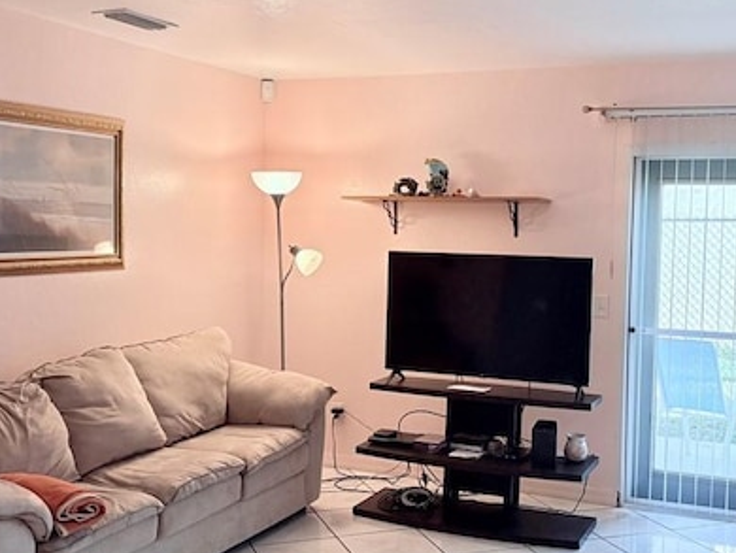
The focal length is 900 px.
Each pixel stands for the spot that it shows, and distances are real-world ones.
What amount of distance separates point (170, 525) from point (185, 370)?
3.42ft

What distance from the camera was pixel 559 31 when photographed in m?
3.99

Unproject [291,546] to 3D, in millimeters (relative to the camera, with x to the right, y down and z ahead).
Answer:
(-354, 1259, 4233)

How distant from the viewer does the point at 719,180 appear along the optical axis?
4.48 metres

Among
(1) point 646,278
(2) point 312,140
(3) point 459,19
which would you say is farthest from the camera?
(2) point 312,140

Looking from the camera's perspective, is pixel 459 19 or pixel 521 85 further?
pixel 521 85

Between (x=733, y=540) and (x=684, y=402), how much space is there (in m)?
0.72

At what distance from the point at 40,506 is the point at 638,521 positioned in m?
2.94

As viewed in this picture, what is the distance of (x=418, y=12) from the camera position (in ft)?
12.2

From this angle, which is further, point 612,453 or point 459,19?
point 612,453

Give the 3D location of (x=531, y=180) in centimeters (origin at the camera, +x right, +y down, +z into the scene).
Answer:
(91, -53, 495)

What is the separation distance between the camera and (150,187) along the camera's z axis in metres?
4.82

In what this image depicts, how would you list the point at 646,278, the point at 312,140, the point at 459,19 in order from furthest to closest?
the point at 312,140 > the point at 646,278 > the point at 459,19

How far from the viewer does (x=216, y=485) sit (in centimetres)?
383

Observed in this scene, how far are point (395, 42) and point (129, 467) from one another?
229 cm

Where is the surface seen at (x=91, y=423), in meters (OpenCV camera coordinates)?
(-1.14, 0.61, 3.81)

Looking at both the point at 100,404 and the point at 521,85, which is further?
the point at 521,85

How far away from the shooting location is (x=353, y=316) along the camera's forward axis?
548 centimetres

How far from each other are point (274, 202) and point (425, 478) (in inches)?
76.2

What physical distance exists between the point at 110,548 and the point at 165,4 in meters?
2.14

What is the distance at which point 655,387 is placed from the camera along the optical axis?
467 centimetres

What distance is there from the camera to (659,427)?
4678 mm

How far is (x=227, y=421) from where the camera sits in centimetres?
464
